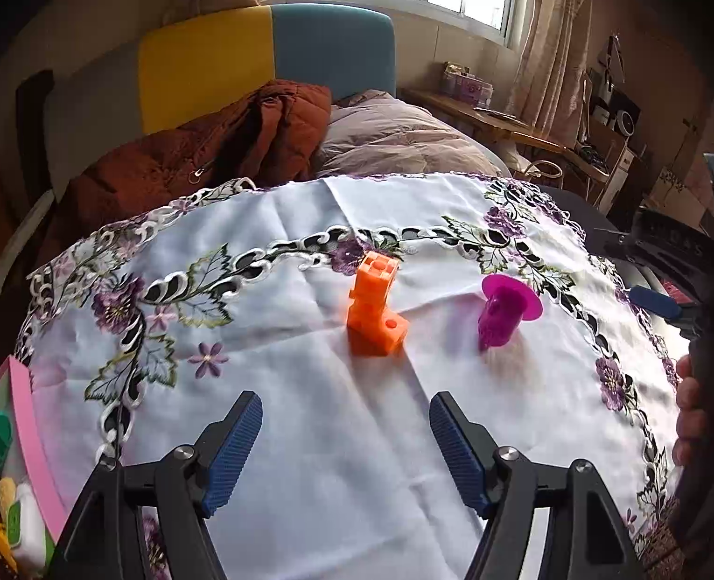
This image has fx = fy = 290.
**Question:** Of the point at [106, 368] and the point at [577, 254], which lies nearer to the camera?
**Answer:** point at [106, 368]

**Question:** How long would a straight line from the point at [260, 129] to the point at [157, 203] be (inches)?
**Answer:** 8.7

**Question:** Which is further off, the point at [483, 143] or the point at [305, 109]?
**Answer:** point at [483, 143]

